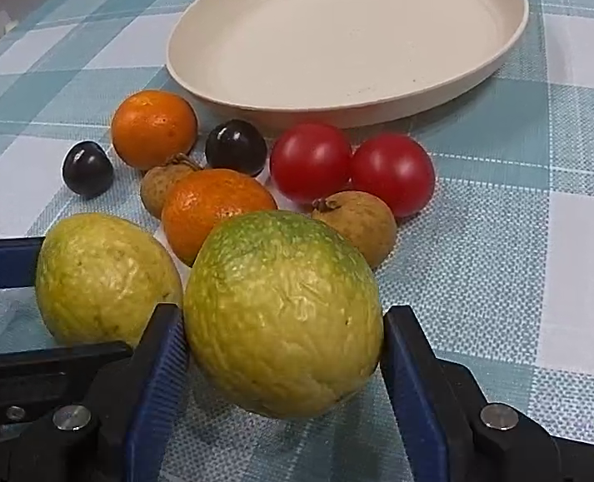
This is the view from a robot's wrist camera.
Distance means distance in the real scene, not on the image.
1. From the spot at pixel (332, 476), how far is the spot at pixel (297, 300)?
6.3cm.
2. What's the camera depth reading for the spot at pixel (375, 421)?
14.1cm.
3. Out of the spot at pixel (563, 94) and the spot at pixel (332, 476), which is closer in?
The spot at pixel (332, 476).
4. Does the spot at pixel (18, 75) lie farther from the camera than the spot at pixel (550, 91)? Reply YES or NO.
YES.
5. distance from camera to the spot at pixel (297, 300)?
10.2cm.
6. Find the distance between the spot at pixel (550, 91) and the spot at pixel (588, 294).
11.2cm.
